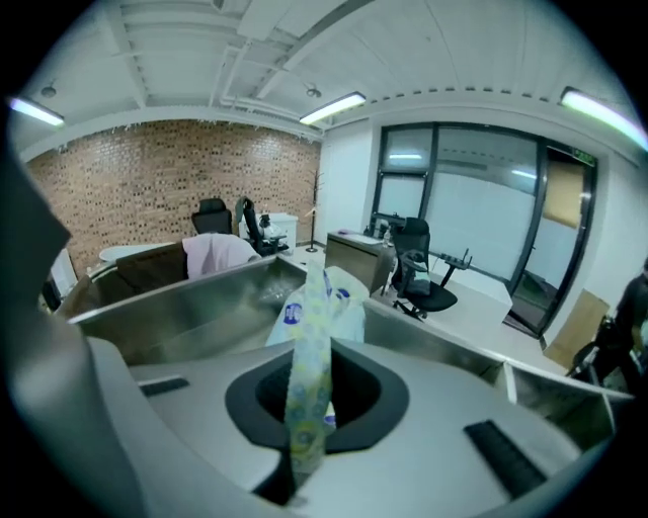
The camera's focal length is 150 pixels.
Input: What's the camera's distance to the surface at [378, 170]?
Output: 260.3 centimetres
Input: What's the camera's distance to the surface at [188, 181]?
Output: 191.6 centimetres
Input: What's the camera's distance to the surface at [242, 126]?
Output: 206.6 centimetres
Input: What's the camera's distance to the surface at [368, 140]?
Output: 232.2 centimetres
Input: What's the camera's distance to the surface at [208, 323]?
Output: 19.7 centimetres
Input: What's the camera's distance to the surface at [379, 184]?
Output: 267.9 centimetres
